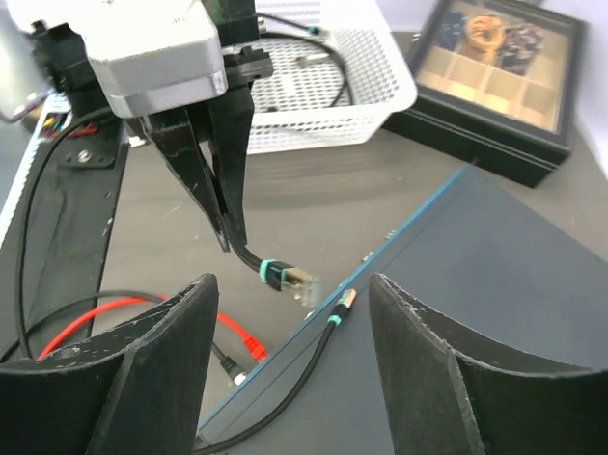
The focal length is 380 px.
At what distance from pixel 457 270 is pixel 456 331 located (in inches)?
13.93

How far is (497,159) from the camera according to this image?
529 millimetres

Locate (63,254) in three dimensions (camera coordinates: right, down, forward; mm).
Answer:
(-276, 32, 428)

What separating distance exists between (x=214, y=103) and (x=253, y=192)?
0.318m

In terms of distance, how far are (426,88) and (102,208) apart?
1.477 ft

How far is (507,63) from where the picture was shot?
0.598 m

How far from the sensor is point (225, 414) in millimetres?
326

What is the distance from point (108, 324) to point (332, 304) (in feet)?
0.783

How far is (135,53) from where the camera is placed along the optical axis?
0.117 m

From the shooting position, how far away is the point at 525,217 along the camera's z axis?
1.515 feet

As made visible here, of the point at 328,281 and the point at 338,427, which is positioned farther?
the point at 328,281

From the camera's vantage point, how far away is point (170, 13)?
0.393ft

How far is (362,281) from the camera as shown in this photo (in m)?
0.400

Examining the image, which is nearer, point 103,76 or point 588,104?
point 103,76

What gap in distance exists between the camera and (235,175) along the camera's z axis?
0.752 ft

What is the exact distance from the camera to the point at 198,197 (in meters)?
0.229

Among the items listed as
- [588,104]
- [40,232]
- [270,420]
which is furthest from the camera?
[588,104]

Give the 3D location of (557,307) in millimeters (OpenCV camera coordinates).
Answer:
(274, 87, 404)

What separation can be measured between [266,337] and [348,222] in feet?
0.587

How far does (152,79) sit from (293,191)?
0.382m

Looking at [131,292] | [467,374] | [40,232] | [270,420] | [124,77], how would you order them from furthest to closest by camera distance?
[40,232]
[131,292]
[270,420]
[124,77]
[467,374]

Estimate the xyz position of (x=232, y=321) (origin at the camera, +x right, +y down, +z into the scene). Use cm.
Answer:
(-7.4, 9.7, 39.0)

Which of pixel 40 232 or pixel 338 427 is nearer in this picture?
pixel 338 427
